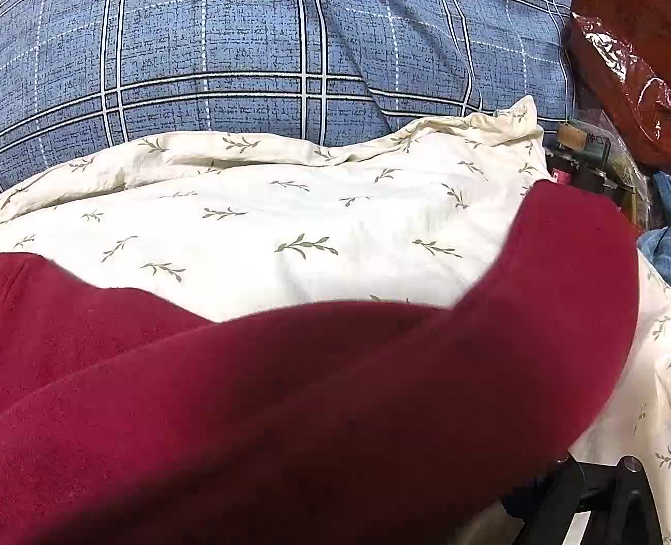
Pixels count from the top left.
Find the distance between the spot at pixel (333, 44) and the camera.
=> About 18.7 centimeters
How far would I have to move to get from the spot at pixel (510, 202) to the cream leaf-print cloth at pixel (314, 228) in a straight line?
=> About 13.9 centimeters
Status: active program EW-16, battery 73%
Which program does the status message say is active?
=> EW-16
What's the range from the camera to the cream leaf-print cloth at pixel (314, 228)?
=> About 14.8 centimeters
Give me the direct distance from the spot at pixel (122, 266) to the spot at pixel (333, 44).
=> About 20.0 centimeters
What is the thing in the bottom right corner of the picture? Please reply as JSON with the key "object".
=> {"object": "black gripper"}
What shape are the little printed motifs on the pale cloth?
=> Small leafy sprigs
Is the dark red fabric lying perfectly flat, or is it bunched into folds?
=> The dark red fabric is bunched into folds.
